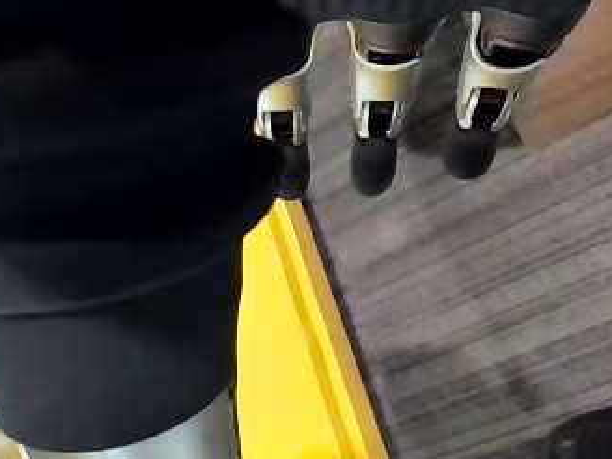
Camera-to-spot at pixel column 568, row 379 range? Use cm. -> 54.4 cm.
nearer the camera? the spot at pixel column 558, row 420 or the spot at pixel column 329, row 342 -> The spot at pixel column 329, row 342.
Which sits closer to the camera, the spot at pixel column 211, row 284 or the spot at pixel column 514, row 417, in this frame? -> The spot at pixel column 211, row 284.
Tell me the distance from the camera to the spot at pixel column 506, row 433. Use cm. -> 55.2 cm.
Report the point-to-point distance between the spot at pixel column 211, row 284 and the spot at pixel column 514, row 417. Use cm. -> 56.9 cm.
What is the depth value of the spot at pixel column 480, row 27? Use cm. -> 13.8 cm.
